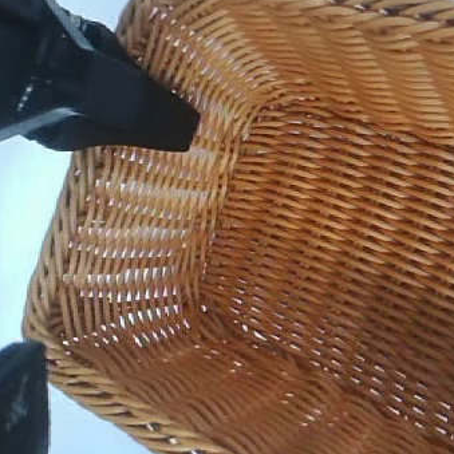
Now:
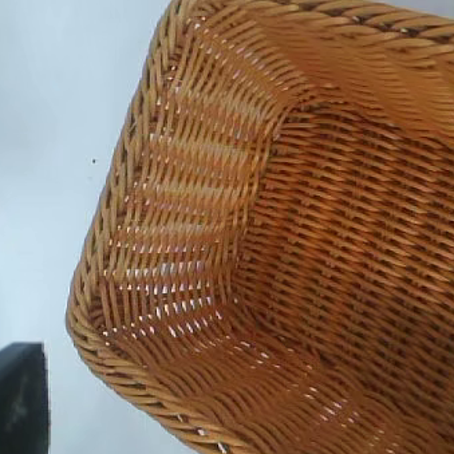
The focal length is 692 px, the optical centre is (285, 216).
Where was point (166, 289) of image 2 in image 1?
[130, 297]
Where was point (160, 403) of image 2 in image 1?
[128, 412]
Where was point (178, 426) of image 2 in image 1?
[148, 435]
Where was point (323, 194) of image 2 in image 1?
[296, 193]
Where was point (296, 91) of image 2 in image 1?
[266, 89]
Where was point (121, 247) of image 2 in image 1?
[82, 250]
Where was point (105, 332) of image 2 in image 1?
[65, 341]
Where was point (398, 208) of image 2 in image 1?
[375, 204]
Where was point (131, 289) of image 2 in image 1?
[93, 296]
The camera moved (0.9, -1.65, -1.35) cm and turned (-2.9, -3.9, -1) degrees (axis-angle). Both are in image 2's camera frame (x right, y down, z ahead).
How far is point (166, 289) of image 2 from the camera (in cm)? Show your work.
Match in image 1: (130, 297)
Lens distortion: small
Without the rotation = (130, 297) rotated by (2.9, 3.9, 1) degrees = (178, 259)
Shift in y = 259 − 289 = -30 px
Pixels from centre = 259 − 216 = 43 px
Depth = (focal length × move down − pixels from centre × move ahead) / shift = (692 × (-1.65) − 43 × (-1.35)) / (-30) = (-1141.8 − (-58.05)) / (-30) = -1083.75 / (-30) = 36.1 cm
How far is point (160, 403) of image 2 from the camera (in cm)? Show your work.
Match in image 1: (128, 412)
Lens distortion: small
Without the rotation = (128, 412) rotated by (2.9, 3.9, 1) degrees = (176, 370)
Shift in y = 370 − 403 = -33 px
Pixels from centre = 370 − 216 = 154 px
Depth = (focal length × move down − pixels from centre × move ahead) / shift = (692 × (-1.65) − 154 × (-1.35)) / (-33) = (-1141.8 − (-207.9)) / (-33) = -933.9 / (-33) = 28.3 cm
